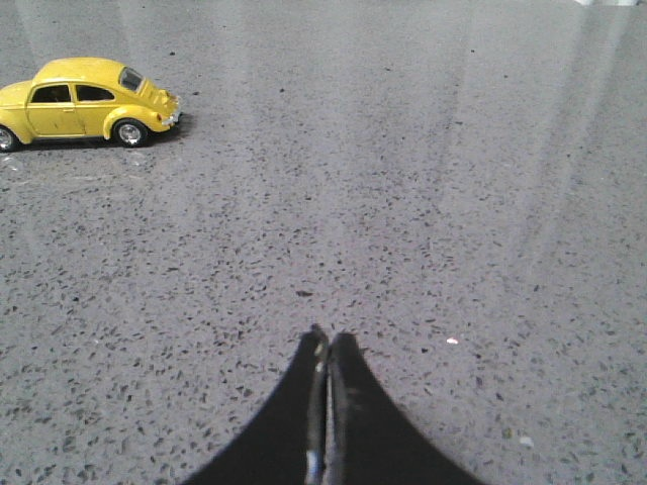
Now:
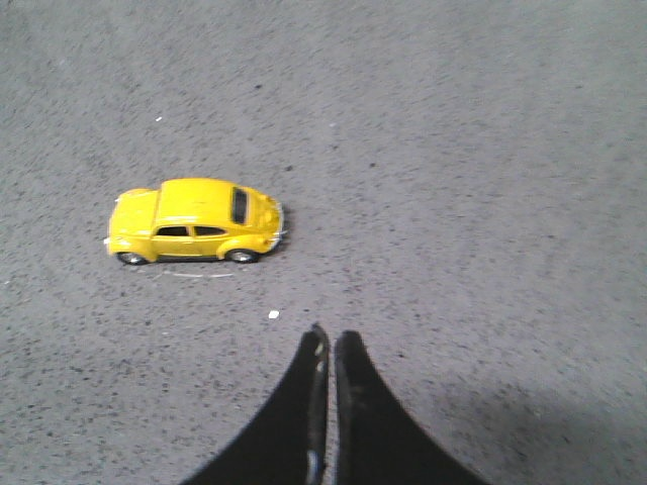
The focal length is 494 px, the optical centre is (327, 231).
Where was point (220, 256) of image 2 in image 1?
[106, 134]
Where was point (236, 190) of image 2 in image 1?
[129, 71]
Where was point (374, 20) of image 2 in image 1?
[287, 26]
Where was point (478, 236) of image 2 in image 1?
[389, 127]
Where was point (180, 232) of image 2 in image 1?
[60, 97]
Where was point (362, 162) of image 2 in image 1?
[272, 90]
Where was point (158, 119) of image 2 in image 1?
hidden
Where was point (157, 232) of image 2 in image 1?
[33, 97]
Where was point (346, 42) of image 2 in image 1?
[260, 34]
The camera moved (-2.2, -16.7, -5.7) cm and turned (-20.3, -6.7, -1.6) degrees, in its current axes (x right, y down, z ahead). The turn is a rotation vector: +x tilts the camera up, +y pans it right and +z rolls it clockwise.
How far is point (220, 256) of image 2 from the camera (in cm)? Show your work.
Same point in image 1: (106, 134)
Lens distortion: small
With the camera's turn undone = (106, 134) rotated by (20.3, 6.7, 1.6) degrees = (152, -67)
Shift in y = -67 - 256 = -323 px
Pixels from centre = -67 - 231 = -298 px
Depth = (focal length * move down - pixels from centre * move ahead) / shift = (494 * (-16.7) - (-298) * (-5.7)) / (-323) = (-8249.8 - 1698.6) / (-323) = -9948.4 / (-323) = 30.8 cm
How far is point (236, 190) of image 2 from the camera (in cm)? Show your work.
Same point in image 1: (129, 71)
Lens distortion: small
With the camera's turn undone = (129, 71) rotated by (20.3, 6.7, 1.6) degrees = (169, -151)
Shift in y = -151 - 190 = -341 px
Pixels from centre = -151 - 231 = -382 px
Depth = (focal length * move down - pixels from centre * move ahead) / shift = (494 * (-16.7) - (-382) * (-5.7)) / (-341) = (-8249.8 - 2177.4) / (-341) = -10427.2 / (-341) = 30.6 cm
